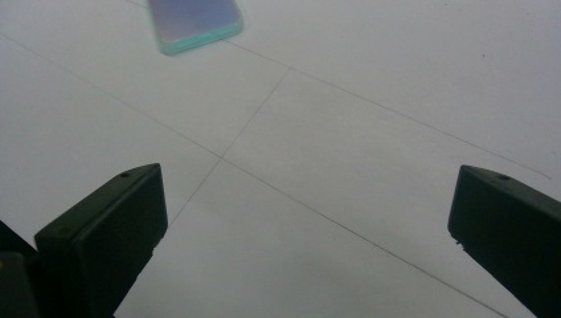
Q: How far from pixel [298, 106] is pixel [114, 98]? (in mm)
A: It comes to 146mm.
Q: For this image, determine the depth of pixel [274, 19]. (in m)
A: 0.257m.
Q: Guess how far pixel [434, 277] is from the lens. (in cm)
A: It's roughly 15.9cm from the lens.
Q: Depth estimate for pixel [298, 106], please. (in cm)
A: 21.4cm or so.
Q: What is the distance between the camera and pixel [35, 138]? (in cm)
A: Somewhere near 21.4cm.
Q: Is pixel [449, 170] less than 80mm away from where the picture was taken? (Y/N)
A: N
